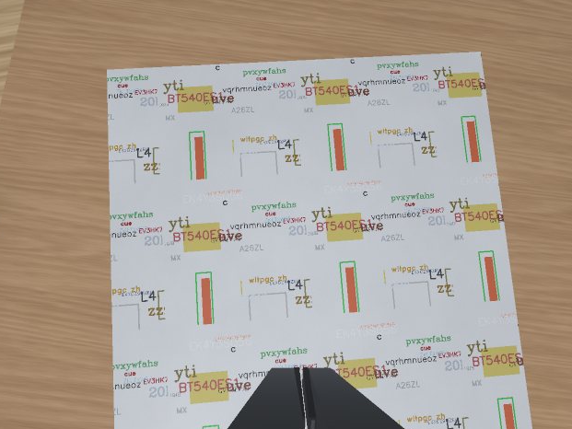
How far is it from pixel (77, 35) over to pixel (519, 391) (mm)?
About 303 mm apart.
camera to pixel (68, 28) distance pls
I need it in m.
It's 0.19 m away.
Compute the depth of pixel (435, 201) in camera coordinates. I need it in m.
About 0.19 m.
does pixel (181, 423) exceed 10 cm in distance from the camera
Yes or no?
yes
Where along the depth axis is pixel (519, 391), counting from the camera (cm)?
It's 18 cm away.
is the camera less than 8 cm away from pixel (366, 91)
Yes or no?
no
